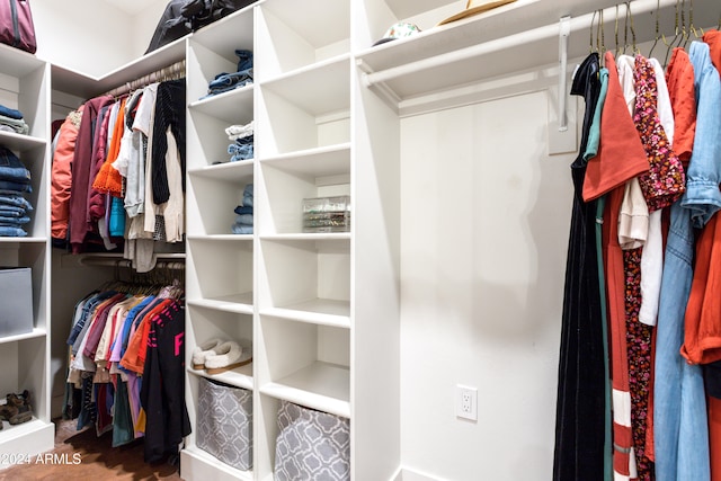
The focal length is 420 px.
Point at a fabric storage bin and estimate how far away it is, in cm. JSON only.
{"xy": [225, 422], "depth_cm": 191.3}
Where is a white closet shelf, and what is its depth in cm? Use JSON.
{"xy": [118, 73], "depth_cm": 234.9}
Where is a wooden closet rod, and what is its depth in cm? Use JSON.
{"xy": [151, 79], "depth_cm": 226.0}
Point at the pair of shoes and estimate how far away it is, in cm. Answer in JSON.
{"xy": [220, 356], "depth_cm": 196.0}
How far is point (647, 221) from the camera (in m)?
1.187
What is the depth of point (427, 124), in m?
1.870
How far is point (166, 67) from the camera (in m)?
2.260
